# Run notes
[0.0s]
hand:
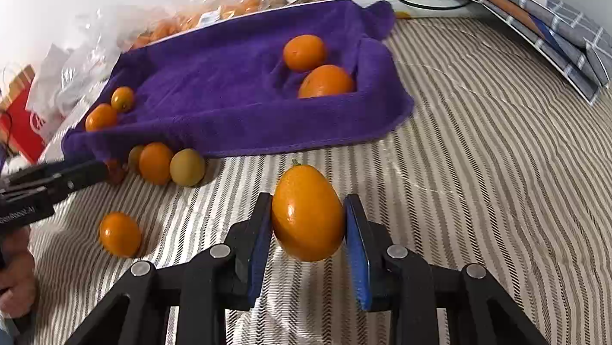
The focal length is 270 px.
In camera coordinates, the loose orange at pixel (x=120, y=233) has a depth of 13 cm.
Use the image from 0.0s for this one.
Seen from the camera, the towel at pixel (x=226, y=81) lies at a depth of 27 cm.
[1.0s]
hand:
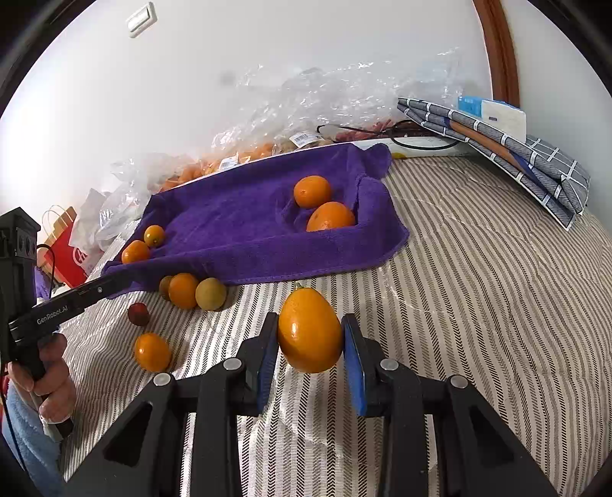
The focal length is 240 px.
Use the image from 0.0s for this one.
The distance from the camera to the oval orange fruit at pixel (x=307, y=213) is 10 cm.
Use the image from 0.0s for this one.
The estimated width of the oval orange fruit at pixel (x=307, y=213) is 3 cm.
